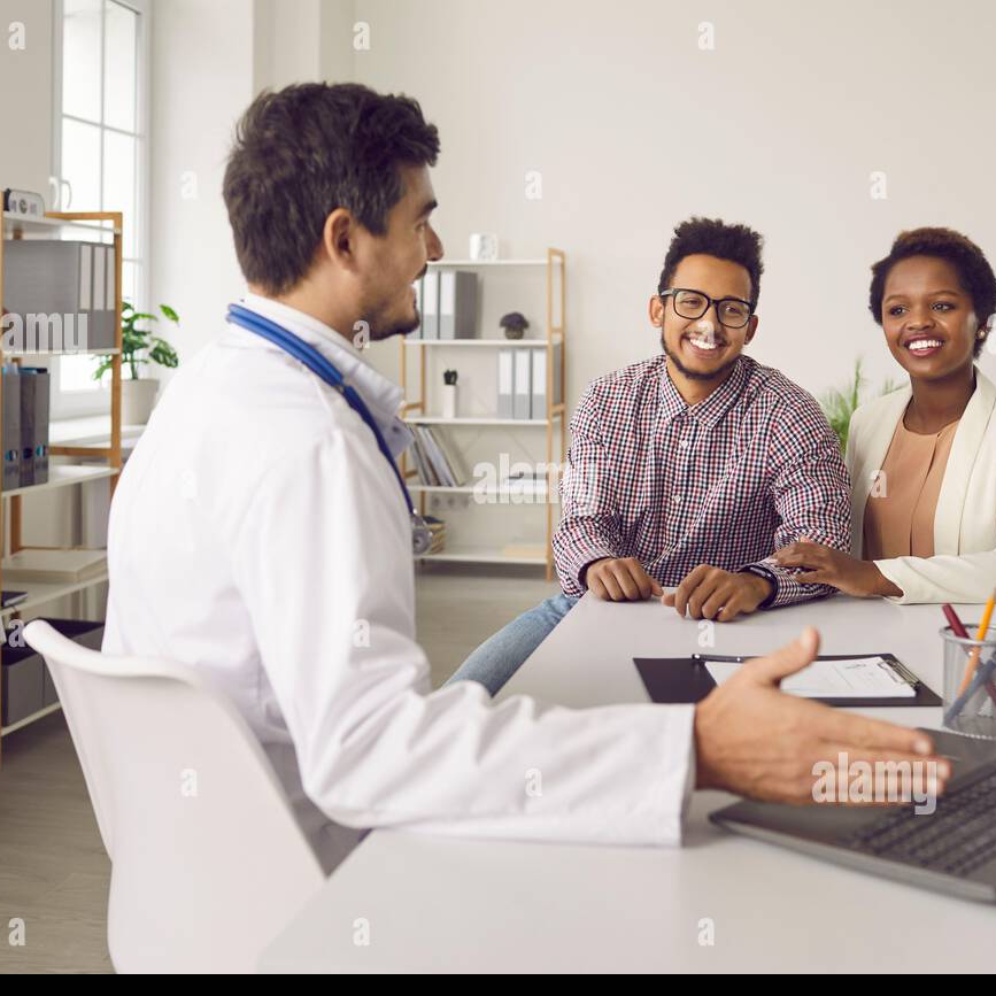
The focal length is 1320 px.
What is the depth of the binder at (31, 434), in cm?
338.9
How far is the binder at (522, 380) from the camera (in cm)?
597.3
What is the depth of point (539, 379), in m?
5.949
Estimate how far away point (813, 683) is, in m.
1.479
